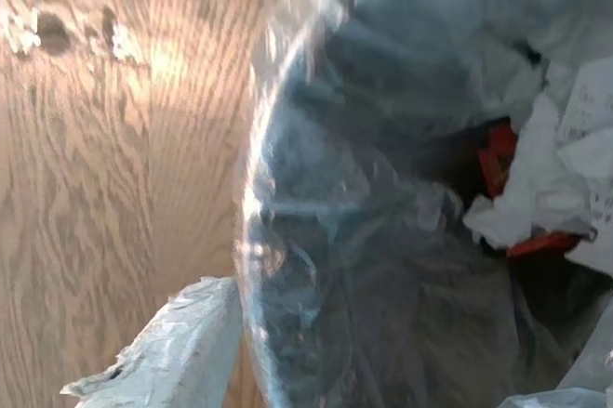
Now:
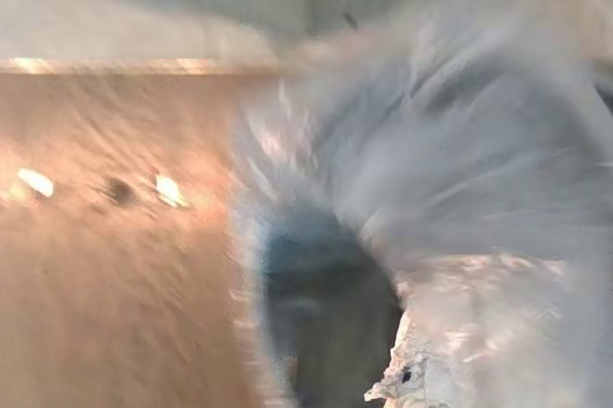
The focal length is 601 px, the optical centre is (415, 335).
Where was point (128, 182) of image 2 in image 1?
[63, 19]
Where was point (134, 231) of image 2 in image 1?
[66, 89]
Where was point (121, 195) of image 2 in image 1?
[48, 35]
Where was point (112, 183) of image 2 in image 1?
[40, 17]
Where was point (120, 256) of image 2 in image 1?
[49, 122]
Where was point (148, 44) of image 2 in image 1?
out of view
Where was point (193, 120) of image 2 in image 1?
out of view
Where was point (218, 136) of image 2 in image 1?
out of view
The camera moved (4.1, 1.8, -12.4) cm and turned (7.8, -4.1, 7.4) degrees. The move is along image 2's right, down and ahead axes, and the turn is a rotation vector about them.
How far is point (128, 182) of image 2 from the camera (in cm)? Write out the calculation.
In image 1: (63, 19)
Lens distortion: small
With the camera's turn undone = (63, 19) rotated by (-7.8, 4.1, -7.4) degrees = (106, 166)
Parallax in x = 106 - 128 = -22 px
Pixels from centre = 106 - 415 = -309 px
Depth = (focal length × move right - pixels from centre × move ahead) / parallax = (601 × 4.1 - (-309) × (-12.4)) / (-22) = (2464.1 - 3831.6) / (-22) = -1367.5 / (-22) = 62.2 cm
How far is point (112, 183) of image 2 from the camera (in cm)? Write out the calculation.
In image 1: (40, 17)
Lens distortion: small
With the camera's turn undone = (40, 17) rotated by (-7.8, 4.1, -7.4) degrees = (86, 168)
Parallax in x = 86 - 112 = -26 px
Pixels from centre = 86 - 415 = -329 px
Depth = (focal length × move right - pixels from centre × move ahead) / parallax = (601 × 4.1 - (-329) × (-12.4)) / (-26) = (2464.1 - 4079.6) / (-26) = -1615.5 / (-26) = 62.1 cm
